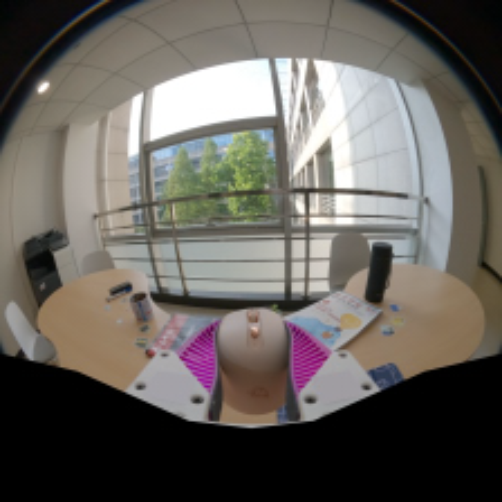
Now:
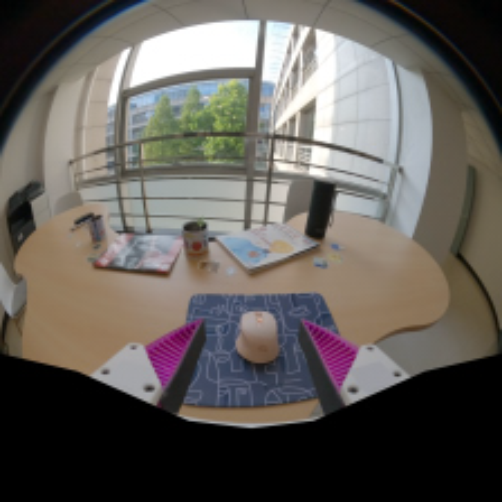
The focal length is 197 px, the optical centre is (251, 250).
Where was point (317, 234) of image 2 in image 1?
[376, 298]
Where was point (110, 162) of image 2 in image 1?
[139, 220]
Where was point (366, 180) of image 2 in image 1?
[395, 219]
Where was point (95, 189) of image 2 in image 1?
[124, 247]
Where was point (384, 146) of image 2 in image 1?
[407, 179]
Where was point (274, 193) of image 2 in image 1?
[313, 250]
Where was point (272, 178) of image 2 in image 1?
[309, 234]
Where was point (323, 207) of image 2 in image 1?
[383, 272]
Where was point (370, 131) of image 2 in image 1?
[392, 165]
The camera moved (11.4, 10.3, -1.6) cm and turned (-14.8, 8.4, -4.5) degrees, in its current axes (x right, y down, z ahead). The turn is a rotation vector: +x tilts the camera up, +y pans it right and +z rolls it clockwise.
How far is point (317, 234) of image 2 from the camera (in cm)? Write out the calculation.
Same point in image 1: (376, 298)
Lens distortion: too large to triangulate
Estimated depth ≈ 69.5 cm
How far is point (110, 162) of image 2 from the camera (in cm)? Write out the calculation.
Same point in image 1: (139, 220)
Lens distortion: too large to triangulate
Estimated depth ≈ 170.5 cm
